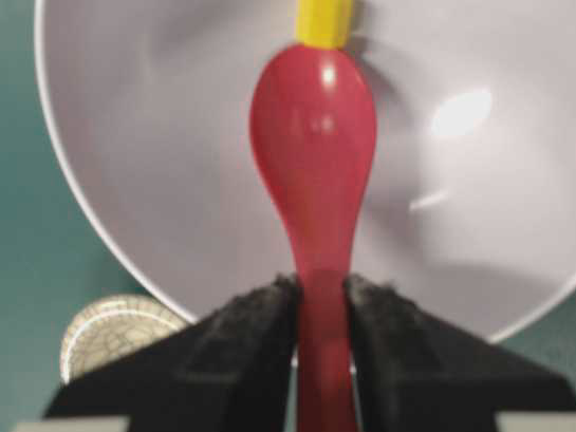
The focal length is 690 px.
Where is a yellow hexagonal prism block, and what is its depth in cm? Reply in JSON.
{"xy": [323, 21], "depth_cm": 19.1}
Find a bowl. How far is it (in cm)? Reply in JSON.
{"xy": [549, 210], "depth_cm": 18.9}
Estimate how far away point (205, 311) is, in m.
0.192
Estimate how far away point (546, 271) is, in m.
0.181
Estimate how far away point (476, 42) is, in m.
0.208
